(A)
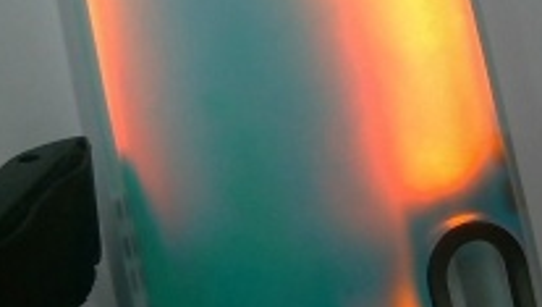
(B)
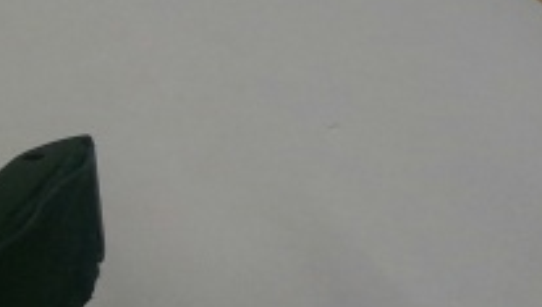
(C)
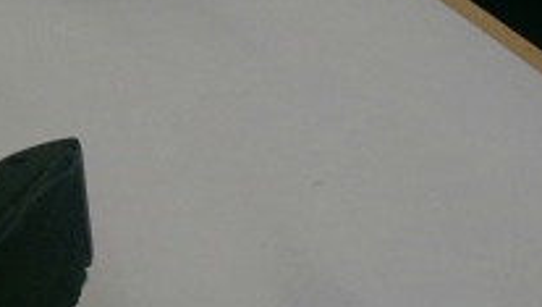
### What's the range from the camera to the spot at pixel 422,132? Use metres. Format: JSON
{"value_m": 0.306}

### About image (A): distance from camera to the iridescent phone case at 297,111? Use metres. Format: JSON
{"value_m": 0.111}

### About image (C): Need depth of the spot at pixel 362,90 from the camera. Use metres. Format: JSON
{"value_m": 0.318}

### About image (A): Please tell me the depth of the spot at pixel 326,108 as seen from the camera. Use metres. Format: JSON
{"value_m": 0.111}

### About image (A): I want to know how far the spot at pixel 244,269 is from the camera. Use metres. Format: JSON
{"value_m": 0.109}

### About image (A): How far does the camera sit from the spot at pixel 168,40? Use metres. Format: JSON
{"value_m": 0.109}

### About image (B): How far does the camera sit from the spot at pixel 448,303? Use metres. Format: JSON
{"value_m": 0.195}

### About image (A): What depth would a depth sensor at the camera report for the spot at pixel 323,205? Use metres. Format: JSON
{"value_m": 0.110}

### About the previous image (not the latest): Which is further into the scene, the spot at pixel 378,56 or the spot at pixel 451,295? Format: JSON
{"value": "spot at pixel 378,56"}

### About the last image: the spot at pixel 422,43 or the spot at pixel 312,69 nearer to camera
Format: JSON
{"value": "spot at pixel 312,69"}

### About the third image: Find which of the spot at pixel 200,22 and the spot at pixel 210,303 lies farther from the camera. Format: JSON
{"value": "spot at pixel 200,22"}

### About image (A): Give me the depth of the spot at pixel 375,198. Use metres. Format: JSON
{"value_m": 0.111}

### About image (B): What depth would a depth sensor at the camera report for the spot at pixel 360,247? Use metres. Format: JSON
{"value_m": 0.198}

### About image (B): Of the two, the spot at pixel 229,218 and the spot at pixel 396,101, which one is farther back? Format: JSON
{"value": "spot at pixel 396,101"}

